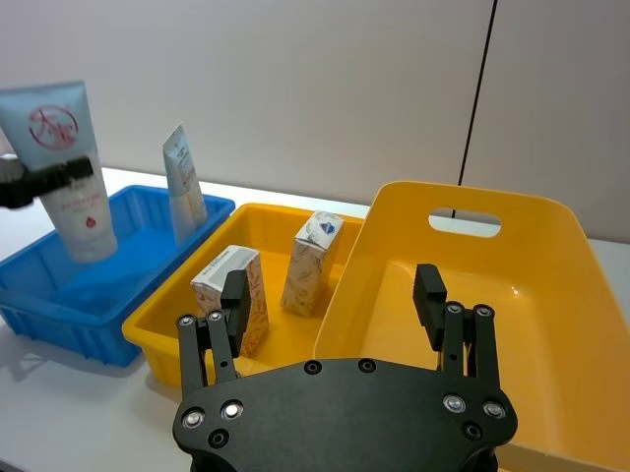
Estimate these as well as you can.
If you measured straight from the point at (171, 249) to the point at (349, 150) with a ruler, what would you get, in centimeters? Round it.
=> Estimated: 31 cm.
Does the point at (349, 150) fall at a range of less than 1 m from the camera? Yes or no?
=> Yes
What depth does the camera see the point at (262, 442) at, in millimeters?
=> 100 mm.
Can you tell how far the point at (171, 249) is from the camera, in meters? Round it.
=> Close to 0.56 m.
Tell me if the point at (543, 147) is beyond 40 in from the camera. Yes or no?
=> No
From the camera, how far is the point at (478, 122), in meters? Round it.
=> 0.53 m.
